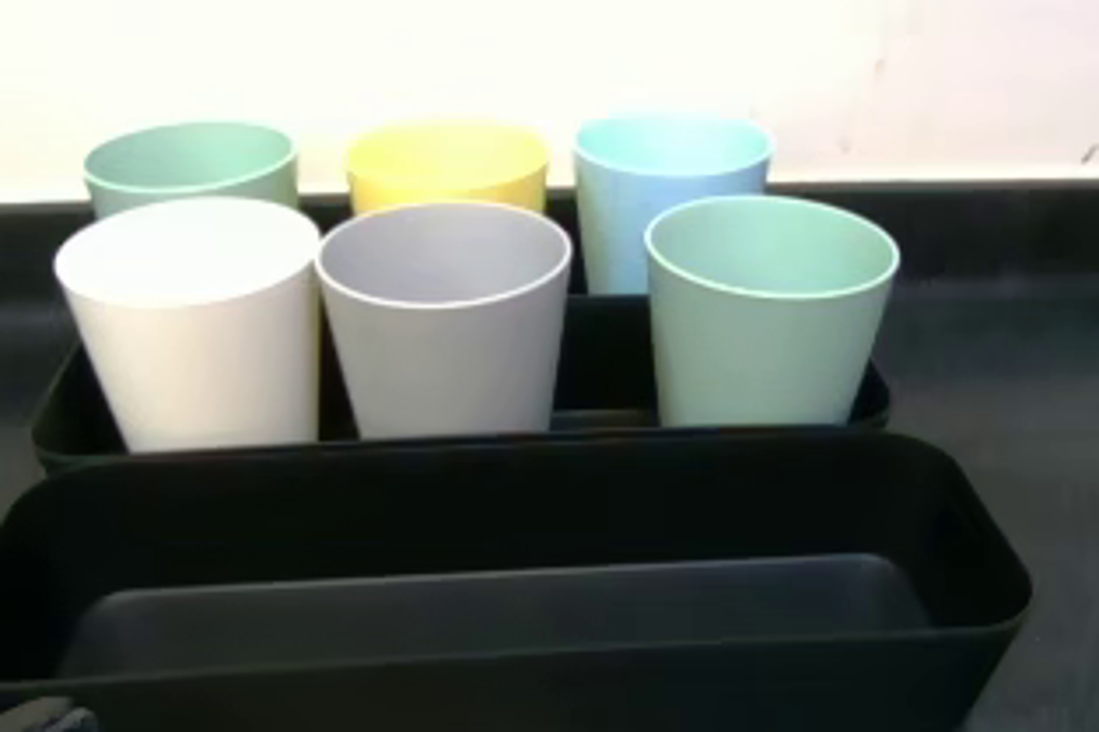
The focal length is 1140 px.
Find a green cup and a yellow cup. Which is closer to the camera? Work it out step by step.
Green cup: at (768, 264), depth ≈ 37.1 cm
Yellow cup: at (488, 155), depth ≈ 42.9 cm
Compare the depths: 37.1 < 42.9
Answer: green cup
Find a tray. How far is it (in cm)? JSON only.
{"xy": [635, 593], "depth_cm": 34.2}
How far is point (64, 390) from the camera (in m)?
0.34
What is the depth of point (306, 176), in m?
0.47
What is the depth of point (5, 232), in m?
0.47
